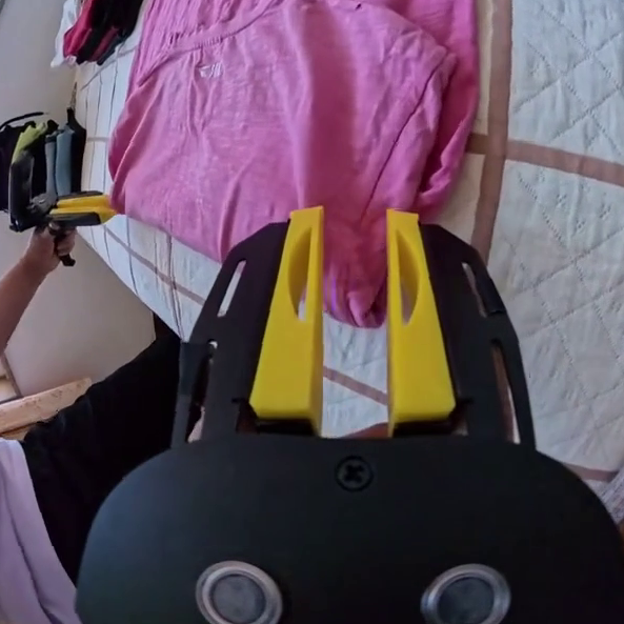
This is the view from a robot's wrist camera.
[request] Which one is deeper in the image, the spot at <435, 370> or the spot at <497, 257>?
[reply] The spot at <497, 257>.
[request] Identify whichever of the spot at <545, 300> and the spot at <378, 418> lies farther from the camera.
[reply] The spot at <378, 418>.
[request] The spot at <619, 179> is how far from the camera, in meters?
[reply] 0.084 m.
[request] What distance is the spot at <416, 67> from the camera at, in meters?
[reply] 0.117 m.
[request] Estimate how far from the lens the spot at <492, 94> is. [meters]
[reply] 0.110 m.
